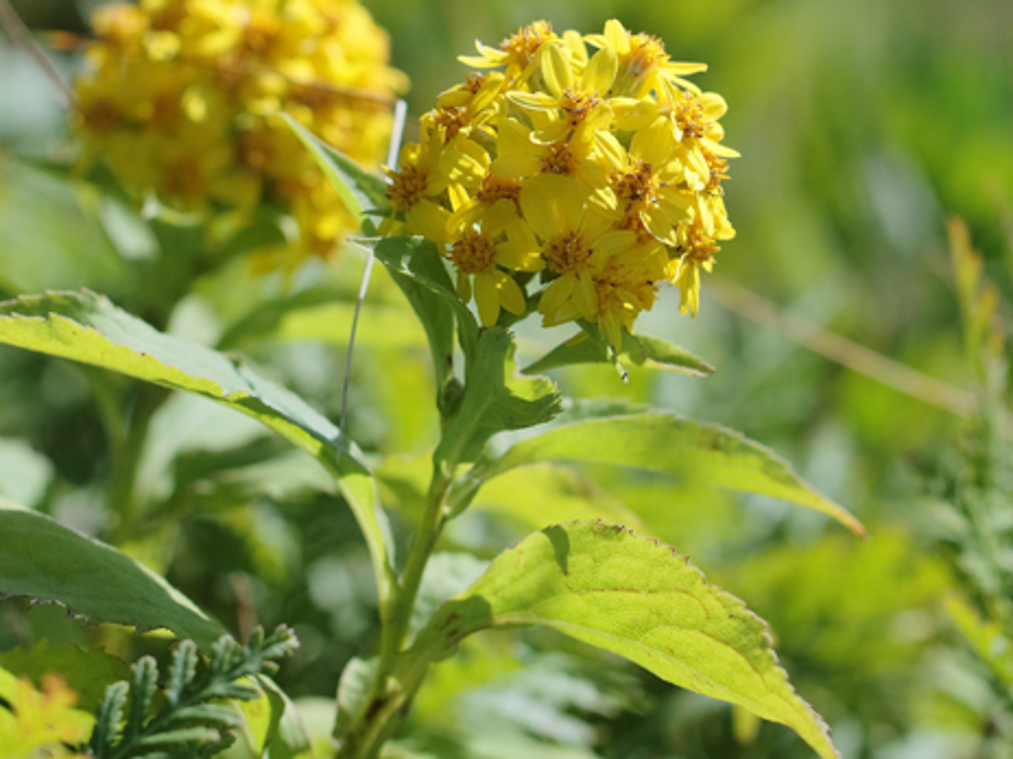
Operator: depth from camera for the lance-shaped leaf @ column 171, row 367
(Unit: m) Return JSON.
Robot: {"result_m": 0.208}
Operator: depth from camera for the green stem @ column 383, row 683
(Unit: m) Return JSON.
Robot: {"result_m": 0.235}
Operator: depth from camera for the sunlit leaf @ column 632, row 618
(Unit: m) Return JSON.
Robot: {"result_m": 0.210}
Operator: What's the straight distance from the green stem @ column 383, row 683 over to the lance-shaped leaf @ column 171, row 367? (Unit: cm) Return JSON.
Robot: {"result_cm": 5.9}
